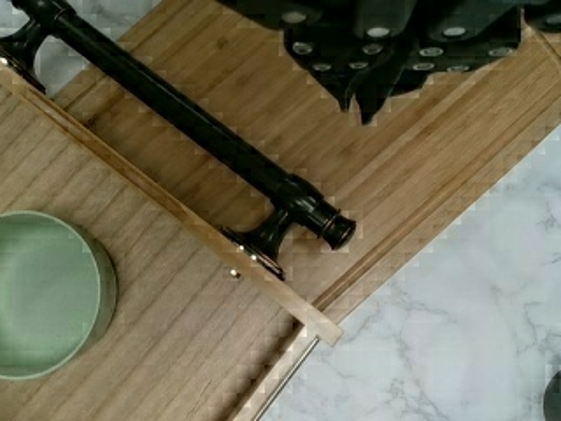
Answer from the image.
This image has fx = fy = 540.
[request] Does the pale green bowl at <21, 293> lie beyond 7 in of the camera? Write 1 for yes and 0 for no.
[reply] 1
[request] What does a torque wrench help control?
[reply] It helps control how tightly a bolt or nut is fastened.
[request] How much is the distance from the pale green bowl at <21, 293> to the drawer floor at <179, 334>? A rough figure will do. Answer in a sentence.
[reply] My estimate is 5 in.
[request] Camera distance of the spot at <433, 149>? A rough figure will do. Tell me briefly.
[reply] Maybe 17 in.
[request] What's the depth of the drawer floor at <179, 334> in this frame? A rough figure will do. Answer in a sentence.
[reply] It's about 16 in away.
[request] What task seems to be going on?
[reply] Opening or closing a drawer.
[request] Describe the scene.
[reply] A wooden drawer or box with a black bar handle is seen from above, with a pale green round bowl inside it. Black gripper jaws reach in from the top, over a brown wooden board. The surface around it is white with grey marbling.
